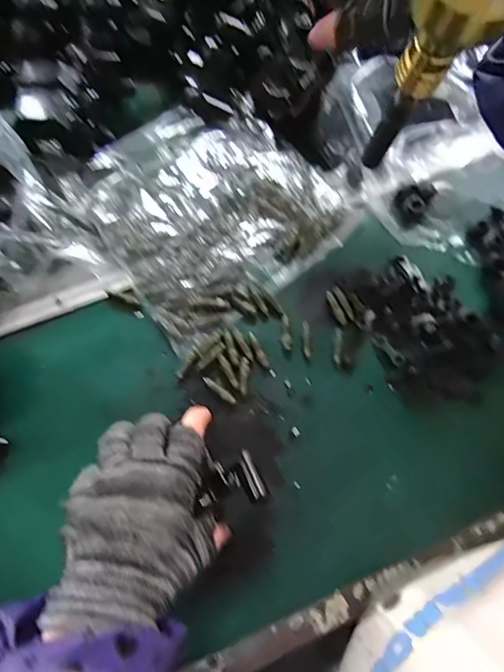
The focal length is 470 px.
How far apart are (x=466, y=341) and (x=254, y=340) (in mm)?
166

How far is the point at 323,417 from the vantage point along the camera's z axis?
14.13 inches

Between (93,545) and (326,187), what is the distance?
1.069 ft

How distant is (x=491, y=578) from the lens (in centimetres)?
24.5

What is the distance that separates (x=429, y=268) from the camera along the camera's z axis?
388mm

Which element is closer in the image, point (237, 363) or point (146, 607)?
point (146, 607)

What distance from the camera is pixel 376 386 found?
1.196 ft

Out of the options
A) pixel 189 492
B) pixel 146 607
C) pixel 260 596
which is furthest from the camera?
pixel 260 596

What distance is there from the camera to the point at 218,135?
415mm

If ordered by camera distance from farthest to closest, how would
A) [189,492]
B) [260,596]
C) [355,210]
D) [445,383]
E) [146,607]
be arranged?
[355,210] → [445,383] → [260,596] → [189,492] → [146,607]

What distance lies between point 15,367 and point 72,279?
0.086m

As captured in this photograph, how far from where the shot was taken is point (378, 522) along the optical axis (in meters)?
0.335

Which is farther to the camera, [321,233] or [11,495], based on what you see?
[321,233]

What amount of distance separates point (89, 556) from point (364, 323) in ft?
0.822

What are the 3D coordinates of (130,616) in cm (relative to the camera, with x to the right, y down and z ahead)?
(-5.7, 13.2, 21.8)

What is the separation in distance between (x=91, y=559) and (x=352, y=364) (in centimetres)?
22.8

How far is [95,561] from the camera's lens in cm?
23.5

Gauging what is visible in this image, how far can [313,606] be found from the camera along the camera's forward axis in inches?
12.52

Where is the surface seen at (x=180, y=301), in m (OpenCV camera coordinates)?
(-0.056, -0.028, 0.368)

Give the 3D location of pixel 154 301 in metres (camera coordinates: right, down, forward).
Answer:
(-0.079, -0.028, 0.376)

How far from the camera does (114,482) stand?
0.872ft

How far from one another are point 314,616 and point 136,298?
0.267m

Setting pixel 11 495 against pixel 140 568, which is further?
pixel 11 495
